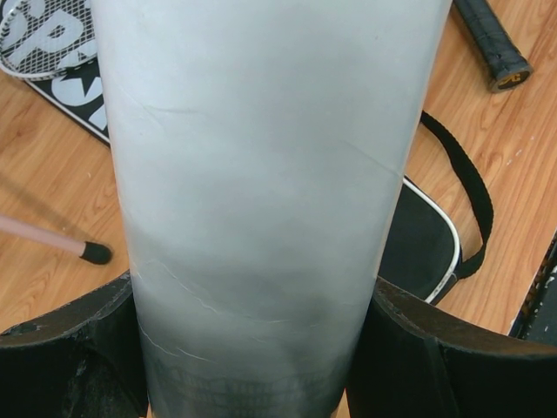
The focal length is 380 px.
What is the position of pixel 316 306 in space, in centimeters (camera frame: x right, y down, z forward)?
(0.8, 2.0, 7.7)

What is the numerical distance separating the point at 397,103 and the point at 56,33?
0.560 meters

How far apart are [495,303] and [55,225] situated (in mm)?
416

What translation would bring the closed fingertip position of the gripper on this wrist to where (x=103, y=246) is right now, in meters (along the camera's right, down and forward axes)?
(-0.158, 0.018, 0.203)

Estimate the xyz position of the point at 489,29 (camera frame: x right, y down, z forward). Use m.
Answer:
(0.176, -0.150, 0.325)

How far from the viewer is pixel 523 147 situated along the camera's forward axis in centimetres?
30.8

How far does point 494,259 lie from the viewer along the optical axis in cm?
28.5

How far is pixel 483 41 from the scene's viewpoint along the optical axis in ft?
1.063

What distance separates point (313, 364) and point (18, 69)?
1.806 ft

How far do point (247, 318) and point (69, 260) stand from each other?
364 millimetres

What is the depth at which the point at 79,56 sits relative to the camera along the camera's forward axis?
1.472 feet

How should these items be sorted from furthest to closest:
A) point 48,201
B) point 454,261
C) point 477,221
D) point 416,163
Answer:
point 48,201, point 416,163, point 477,221, point 454,261

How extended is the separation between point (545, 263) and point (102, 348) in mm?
305

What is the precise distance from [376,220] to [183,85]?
0.043 m

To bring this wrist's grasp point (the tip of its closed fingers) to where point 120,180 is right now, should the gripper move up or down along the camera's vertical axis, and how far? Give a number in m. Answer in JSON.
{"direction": "up", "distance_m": 0.025}

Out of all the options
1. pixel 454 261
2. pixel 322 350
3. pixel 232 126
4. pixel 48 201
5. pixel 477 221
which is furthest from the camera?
pixel 48 201

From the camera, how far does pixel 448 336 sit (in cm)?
7.2

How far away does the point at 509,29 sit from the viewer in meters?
0.345

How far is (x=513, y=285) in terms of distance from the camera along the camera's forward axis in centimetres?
27.7

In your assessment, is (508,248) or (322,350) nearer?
(322,350)

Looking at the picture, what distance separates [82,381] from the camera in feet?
0.213

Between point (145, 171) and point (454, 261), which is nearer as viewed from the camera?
point (145, 171)

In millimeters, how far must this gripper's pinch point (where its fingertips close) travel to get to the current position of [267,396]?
67

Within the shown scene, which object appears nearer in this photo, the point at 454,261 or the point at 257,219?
the point at 257,219

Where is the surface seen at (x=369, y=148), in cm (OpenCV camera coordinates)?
(1.5, -1.0, 6.4)

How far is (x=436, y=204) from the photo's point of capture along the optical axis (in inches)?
12.14

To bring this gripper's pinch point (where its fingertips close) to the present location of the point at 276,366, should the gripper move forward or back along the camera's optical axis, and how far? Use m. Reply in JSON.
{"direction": "back", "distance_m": 0.066}
